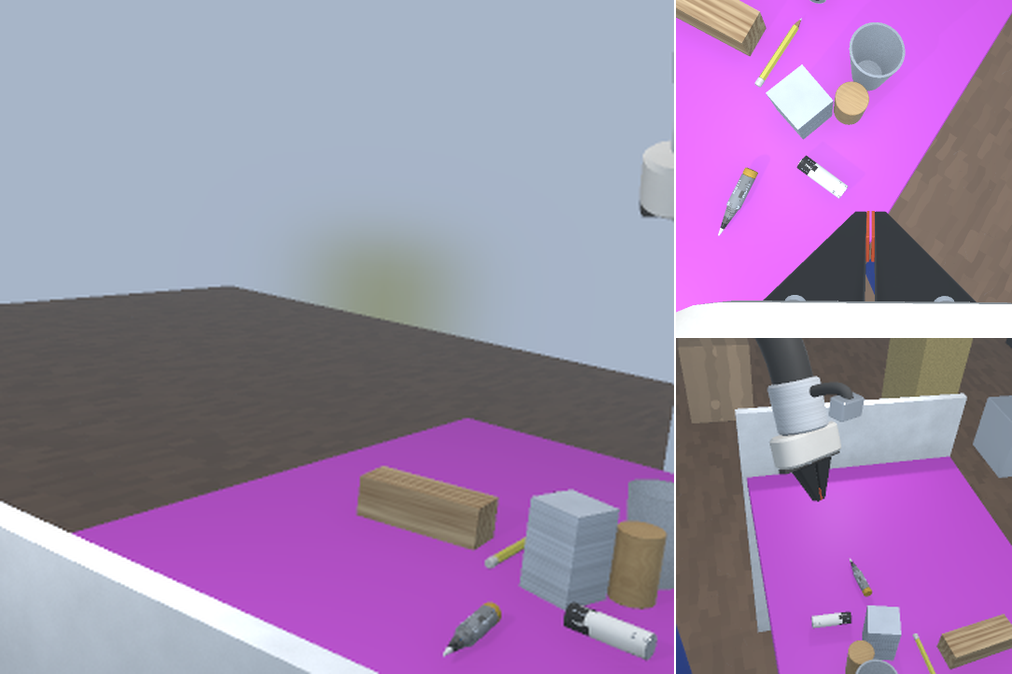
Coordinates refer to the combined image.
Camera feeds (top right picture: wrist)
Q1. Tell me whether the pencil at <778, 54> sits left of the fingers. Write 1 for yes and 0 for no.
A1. 1

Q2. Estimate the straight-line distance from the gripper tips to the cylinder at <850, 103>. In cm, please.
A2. It's 26.1 centimeters.

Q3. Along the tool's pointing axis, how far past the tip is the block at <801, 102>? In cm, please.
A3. Roughly 23.3 centimeters.

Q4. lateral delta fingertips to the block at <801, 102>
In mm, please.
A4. Around 78 millimeters left.

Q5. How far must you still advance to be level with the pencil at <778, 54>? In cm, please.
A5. About 33.1 centimeters.

